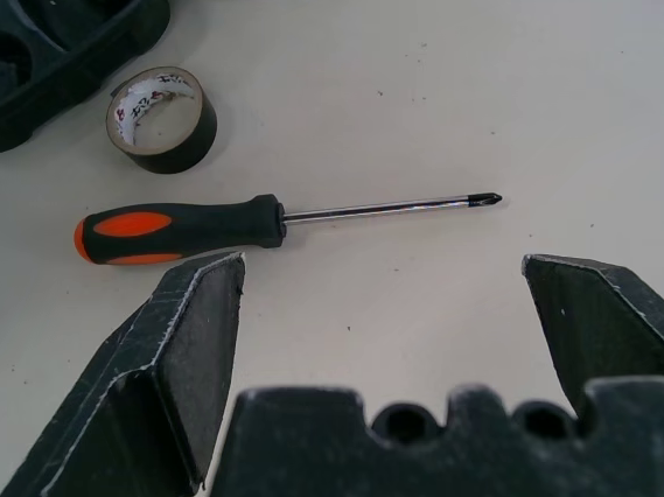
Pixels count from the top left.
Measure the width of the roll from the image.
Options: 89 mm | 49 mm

49 mm

